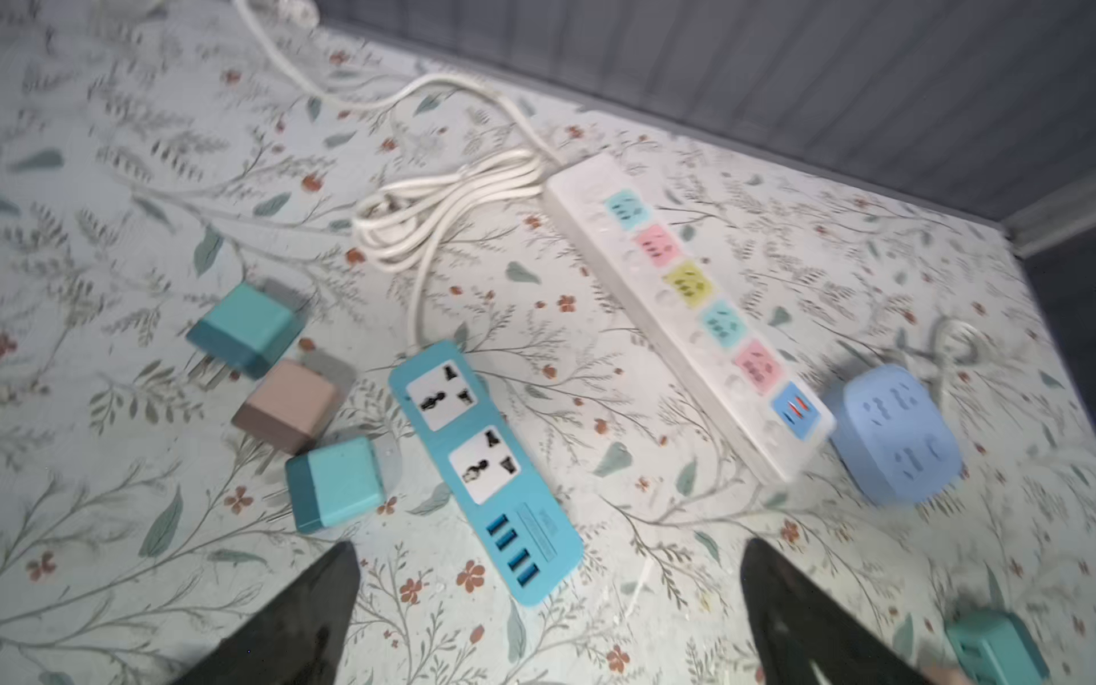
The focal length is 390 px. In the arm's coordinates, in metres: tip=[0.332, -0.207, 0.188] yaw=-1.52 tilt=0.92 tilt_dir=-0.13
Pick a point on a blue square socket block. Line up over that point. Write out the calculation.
Blue square socket block: pixel (249, 329)
Where the gripper would land: (487, 547)
Error right in the image ≈ -0.154 m
Error up in the image ≈ 0.116 m
Image right, in the arm's axes = (cos(yaw), sin(yaw)) = (cos(-1.52), sin(-1.52)) = (0.051, -0.999)
Image up, in the arm's axes = (-sin(yaw), cos(yaw)) = (0.999, 0.051)
Move = error right × image right + error up × image up = -0.154 × (0.051, -0.999) + 0.116 × (0.999, 0.051) = (0.108, 0.160) m
Goal = tip + move = (0.332, -0.207) + (0.108, 0.160) = (0.440, -0.047) m
Length of the move = √(0.108² + 0.160²) = 0.193 m
Lined up before moving (within 0.02 m)? 0.193 ≥ 0.02, so no
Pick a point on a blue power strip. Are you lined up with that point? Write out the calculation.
Blue power strip: pixel (527, 534)
Where the gripper would land: (487, 547)
Error right in the image ≈ 0.023 m
Error up in the image ≈ 0.006 m
Image right, in the arm's axes = (cos(yaw), sin(yaw)) = (cos(-1.52), sin(-1.52)) = (0.051, -0.999)
Image up, in the arm's axes = (-sin(yaw), cos(yaw)) = (0.999, 0.051)
Move = error right × image right + error up × image up = 0.023 × (0.051, -0.999) + 0.006 × (0.999, 0.051) = (0.007, -0.023) m
Goal = tip + move = (0.332, -0.207) + (0.007, -0.023) = (0.339, -0.230) m
Length of the move = √(0.007² + (-0.023)²) = 0.024 m
Lined up (within 0.02 m)? 0.024 ≥ 0.02, so no
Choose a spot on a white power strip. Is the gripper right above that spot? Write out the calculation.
White power strip: pixel (728, 367)
Where the gripper would land: (487, 547)
Error right in the image ≈ 0.184 m
Error up in the image ≈ 0.118 m
Image right, in the arm's axes = (cos(yaw), sin(yaw)) = (cos(-1.52), sin(-1.52)) = (0.051, -0.999)
Image up, in the arm's axes = (-sin(yaw), cos(yaw)) = (0.999, 0.051)
Move = error right × image right + error up × image up = 0.184 × (0.051, -0.999) + 0.118 × (0.999, 0.051) = (0.127, -0.178) m
Goal = tip + move = (0.332, -0.207) + (0.127, -0.178) = (0.459, -0.385) m
Length of the move = √(0.127² + (-0.178)²) = 0.219 m
Lined up (within 0.02 m)? 0.219 ≥ 0.02, so no
